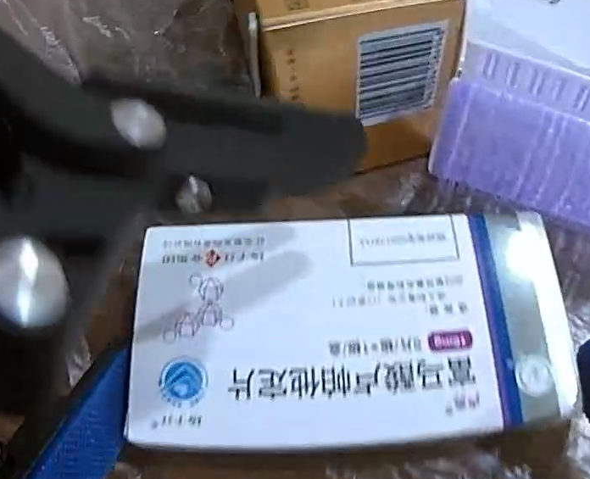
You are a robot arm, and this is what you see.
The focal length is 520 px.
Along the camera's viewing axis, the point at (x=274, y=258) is 4.8 in out.
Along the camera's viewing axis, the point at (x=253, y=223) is 5.0 in out.
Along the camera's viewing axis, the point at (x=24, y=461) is 2.9 in out.
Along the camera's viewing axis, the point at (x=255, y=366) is 4.3 in out.
